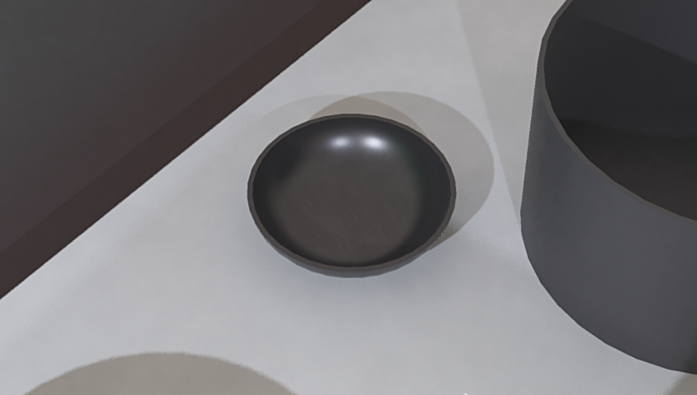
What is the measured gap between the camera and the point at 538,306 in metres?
0.679

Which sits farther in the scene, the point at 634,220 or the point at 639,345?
the point at 639,345

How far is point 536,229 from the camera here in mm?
673

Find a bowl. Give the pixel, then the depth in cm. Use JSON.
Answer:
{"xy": [351, 195], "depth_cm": 72.5}

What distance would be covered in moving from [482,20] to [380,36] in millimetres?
68

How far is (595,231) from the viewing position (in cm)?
61.2

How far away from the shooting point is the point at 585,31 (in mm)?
698

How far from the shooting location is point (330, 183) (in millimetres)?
731

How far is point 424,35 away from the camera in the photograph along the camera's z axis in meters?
0.818

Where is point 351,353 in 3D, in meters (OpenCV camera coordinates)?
(0.001, 0.080, 0.660)

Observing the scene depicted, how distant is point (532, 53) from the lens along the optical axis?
0.807m

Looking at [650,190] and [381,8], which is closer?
[650,190]

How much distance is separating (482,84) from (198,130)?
7.94 inches

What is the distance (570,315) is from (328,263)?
13.2cm

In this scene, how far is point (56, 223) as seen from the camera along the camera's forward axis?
2.597ft

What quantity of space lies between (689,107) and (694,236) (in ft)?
0.710

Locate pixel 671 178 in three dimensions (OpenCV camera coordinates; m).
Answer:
(0.186, -0.011, 0.733)
